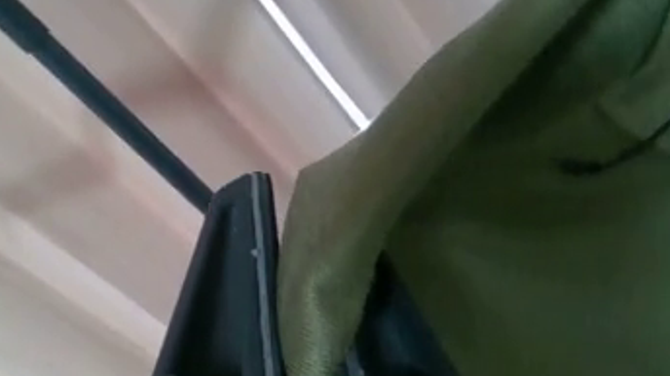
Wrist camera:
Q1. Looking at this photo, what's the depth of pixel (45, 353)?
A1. 0.901 m

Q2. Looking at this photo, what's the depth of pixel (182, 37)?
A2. 0.709 m

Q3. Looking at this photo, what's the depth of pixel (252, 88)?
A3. 0.760 m

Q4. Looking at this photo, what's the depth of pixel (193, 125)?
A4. 0.770 m

